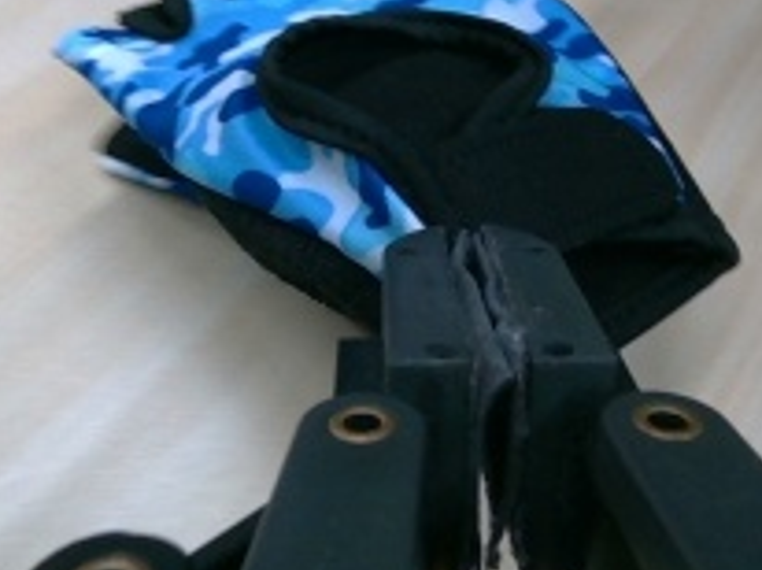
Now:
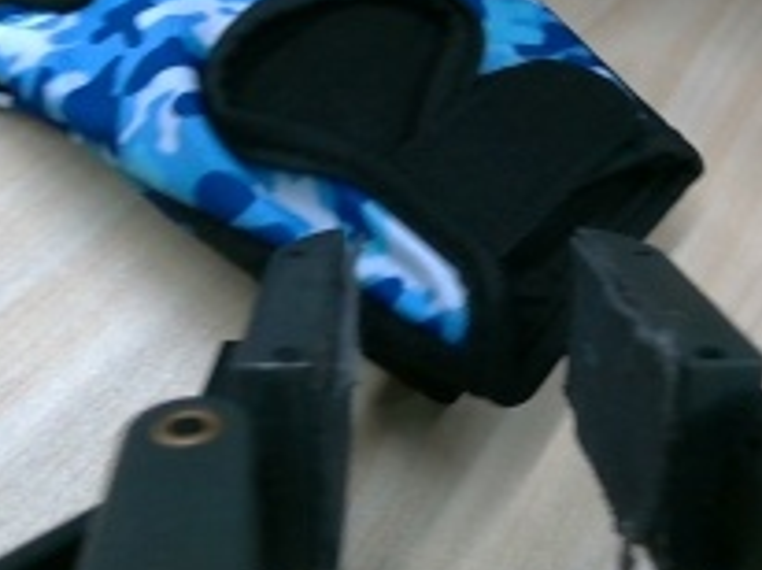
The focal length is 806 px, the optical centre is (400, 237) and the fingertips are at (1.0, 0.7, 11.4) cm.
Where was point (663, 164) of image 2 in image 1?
[693, 251]
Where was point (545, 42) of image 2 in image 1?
[609, 98]
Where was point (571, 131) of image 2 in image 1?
[608, 185]
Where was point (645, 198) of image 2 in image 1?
[671, 280]
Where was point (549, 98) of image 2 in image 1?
[597, 147]
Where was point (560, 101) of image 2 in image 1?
[606, 154]
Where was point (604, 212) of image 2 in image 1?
[626, 287]
